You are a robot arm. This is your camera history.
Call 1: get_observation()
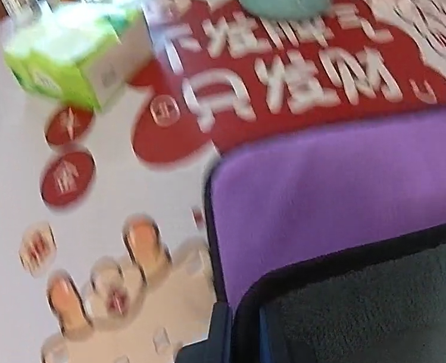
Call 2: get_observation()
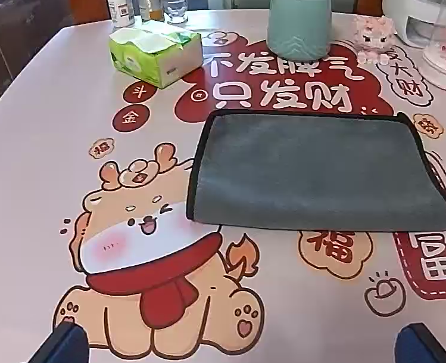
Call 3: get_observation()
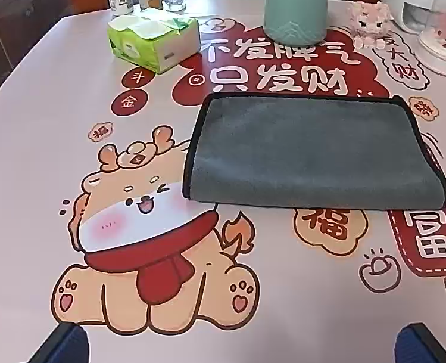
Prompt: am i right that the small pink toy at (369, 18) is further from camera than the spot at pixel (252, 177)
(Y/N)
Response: Y

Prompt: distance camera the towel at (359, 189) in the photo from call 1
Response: 26.3 cm

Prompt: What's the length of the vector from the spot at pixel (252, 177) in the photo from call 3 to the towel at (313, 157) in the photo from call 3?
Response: 8.1 cm

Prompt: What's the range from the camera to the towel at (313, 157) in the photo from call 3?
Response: 41.4 cm

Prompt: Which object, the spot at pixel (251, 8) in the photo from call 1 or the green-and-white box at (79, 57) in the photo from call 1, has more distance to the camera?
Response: the spot at pixel (251, 8) in the photo from call 1

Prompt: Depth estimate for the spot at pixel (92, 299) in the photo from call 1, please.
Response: 24.3 cm

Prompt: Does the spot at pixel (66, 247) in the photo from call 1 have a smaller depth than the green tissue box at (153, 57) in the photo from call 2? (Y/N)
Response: Y

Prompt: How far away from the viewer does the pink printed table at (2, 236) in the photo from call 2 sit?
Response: 39.6 cm

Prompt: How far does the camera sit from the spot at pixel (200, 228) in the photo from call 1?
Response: 26.4 cm

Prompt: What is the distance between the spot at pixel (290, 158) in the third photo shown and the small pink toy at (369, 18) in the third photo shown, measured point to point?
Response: 35.1 cm

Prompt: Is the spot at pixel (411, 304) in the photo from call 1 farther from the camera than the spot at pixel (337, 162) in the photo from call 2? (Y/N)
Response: N

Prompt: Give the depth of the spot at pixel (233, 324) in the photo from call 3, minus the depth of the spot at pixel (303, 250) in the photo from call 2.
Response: -5.3 cm

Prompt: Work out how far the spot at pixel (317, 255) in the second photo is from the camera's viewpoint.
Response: 35.5 cm

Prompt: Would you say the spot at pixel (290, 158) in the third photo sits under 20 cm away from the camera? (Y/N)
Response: N

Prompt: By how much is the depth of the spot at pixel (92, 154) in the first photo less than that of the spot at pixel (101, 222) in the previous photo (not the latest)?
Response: 8.5 cm

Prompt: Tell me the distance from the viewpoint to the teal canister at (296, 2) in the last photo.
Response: 53.8 cm

